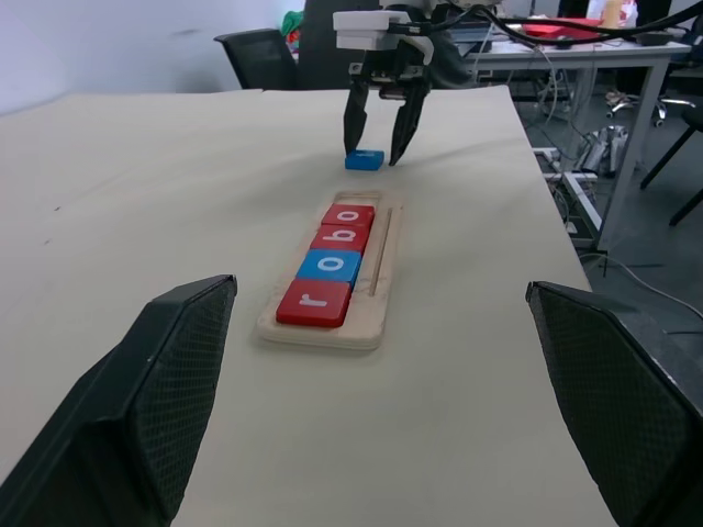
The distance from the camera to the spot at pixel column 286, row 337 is 9 inches.
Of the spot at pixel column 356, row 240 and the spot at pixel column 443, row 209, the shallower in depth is the spot at pixel column 356, row 240.
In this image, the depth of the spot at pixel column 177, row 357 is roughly 3 inches.
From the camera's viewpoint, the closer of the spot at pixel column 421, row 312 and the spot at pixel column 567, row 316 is the spot at pixel column 567, row 316.
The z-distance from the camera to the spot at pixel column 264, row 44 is 47 inches.
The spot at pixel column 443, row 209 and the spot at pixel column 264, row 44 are 42 inches apart.
